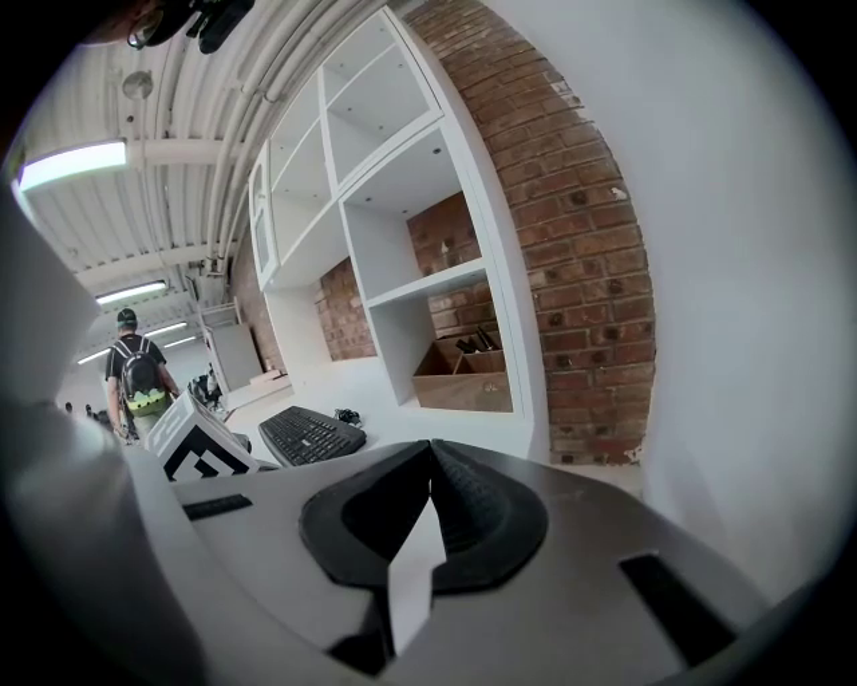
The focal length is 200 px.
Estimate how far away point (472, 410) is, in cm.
34.7
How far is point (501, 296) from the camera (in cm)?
26.6
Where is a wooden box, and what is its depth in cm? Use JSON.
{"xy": [472, 385], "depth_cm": 33.2}
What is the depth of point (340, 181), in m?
0.374
